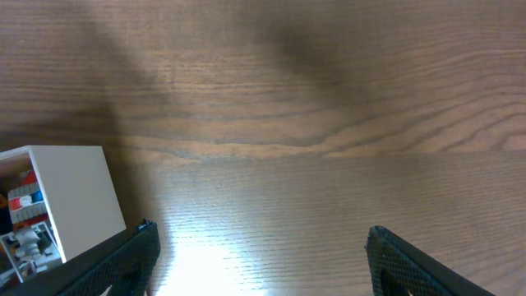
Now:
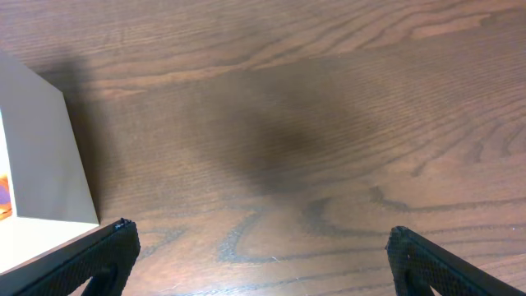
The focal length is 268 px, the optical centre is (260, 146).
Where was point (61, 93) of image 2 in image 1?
[100, 149]
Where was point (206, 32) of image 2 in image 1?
[277, 92]
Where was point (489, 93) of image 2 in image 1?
out of view
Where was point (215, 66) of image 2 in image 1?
[283, 143]
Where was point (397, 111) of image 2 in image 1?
[458, 233]
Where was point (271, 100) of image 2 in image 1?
[337, 199]
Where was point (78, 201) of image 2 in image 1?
out of view
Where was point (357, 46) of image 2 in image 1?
[441, 147]
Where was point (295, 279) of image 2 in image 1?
out of view
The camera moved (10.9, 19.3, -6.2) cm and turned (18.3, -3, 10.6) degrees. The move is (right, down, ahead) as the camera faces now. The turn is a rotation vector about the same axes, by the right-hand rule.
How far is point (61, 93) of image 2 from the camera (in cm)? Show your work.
Same point in image 1: (100, 149)
Lens distortion: small
Without the rotation = (100, 149) rotated by (-18.3, 3, -10.6) degrees = (119, 266)
Parallax in y = 266 - 93 = 173 px
Pixels from centre = 266 - 146 = 120 px
Depth = (focal length * move down - pixels from centre * move ahead) / parallax = (268 * 19.3 - 120 * (-6.2)) / 173 = (5172.4 - (-744)) / 173 = 5916.4 / 173 = 34.2 cm
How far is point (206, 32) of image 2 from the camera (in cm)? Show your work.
Same point in image 1: (277, 92)
Lens distortion: small
Without the rotation = (277, 92) rotated by (-18.3, 3, -10.6) degrees = (289, 174)
Parallax in y = 174 - 32 = 142 px
Pixels from centre = 174 - 146 = 28 px
Depth = (focal length * move down - pixels from centre * move ahead) / parallax = (268 * 19.3 - 28 * (-6.2)) / 142 = (5172.4 - (-173.6)) / 142 = 5346 / 142 = 37.6 cm
